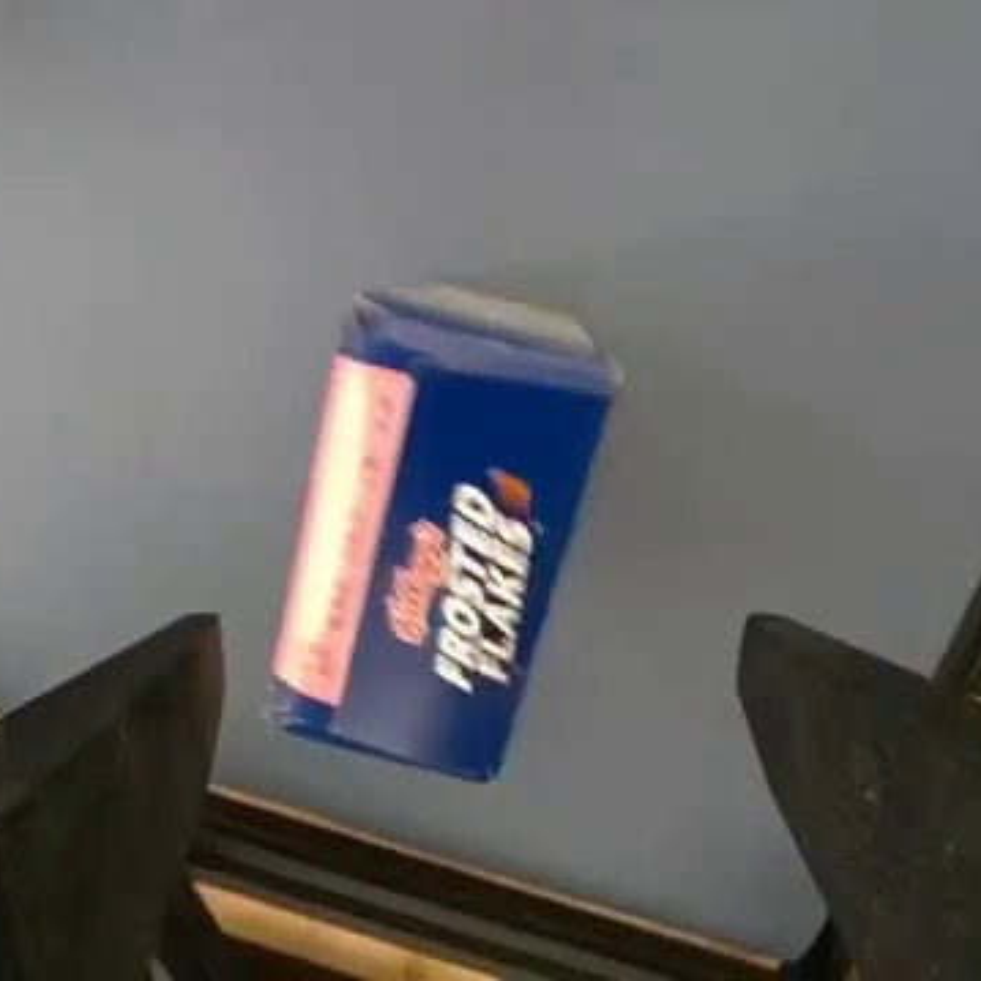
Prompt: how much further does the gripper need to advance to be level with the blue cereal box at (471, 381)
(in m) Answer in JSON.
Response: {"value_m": 0.031}

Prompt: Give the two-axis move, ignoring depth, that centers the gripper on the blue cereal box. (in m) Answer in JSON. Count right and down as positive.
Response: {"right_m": 0.000, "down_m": -0.027}

